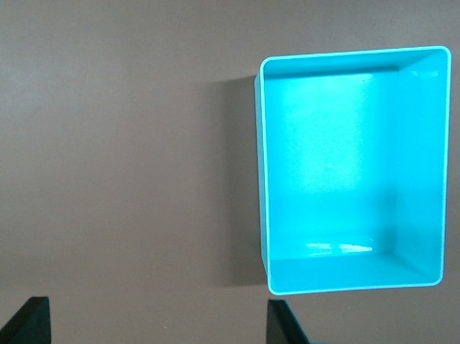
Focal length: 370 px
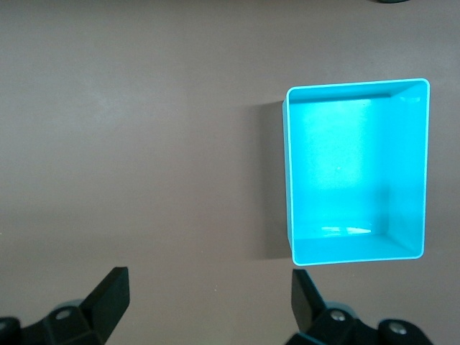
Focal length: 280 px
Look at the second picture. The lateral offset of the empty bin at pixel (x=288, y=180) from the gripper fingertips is 127 mm right.
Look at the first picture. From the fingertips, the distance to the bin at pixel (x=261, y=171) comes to 408 mm.
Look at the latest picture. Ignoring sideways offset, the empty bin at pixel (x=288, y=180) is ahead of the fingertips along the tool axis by 391 mm.
